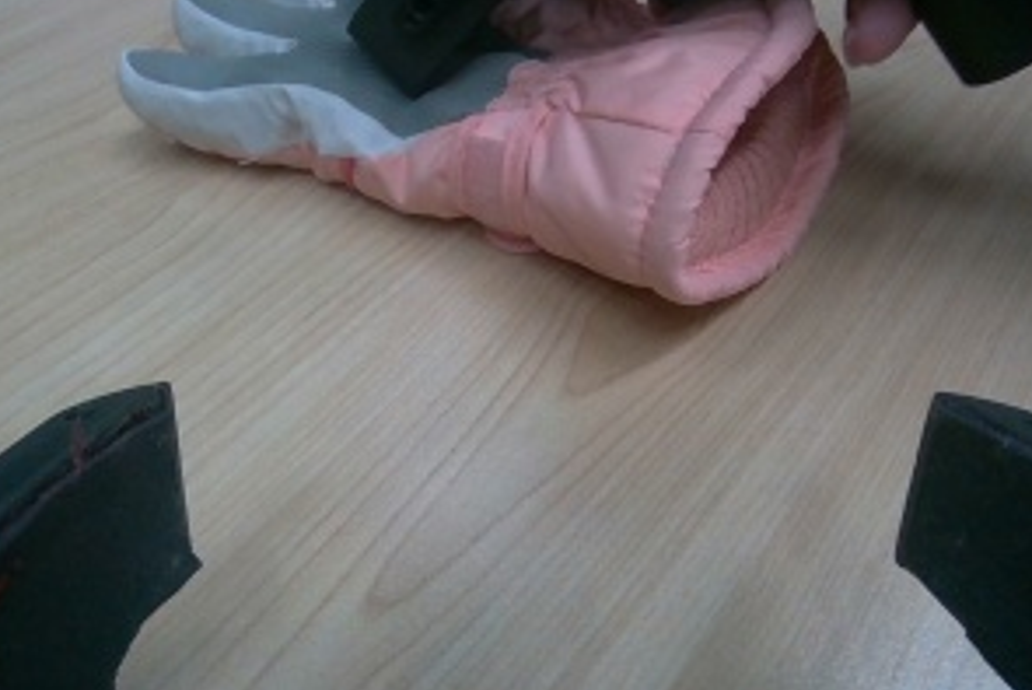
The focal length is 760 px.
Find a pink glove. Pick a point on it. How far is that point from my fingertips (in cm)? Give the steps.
Where the fingertips would meet: pixel (536, 443), depth: about 11.4 cm
Pink glove: pixel (634, 155), depth: about 15.1 cm
Forward = object depth - fingertip depth = 15.1 - 11.4 = 3.7 cm
Right of the fingertips: about 2.3 cm
Down from the fingertips: about -5.5 cm
Total distance = sqrt(forward^2 + right^2 + down^2) = sqrt(3.7^2 + 2.3^2 + (-5.5)^2) = 7.0 cm
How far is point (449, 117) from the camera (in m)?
0.181
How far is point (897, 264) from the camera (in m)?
0.175
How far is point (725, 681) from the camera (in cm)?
11.8
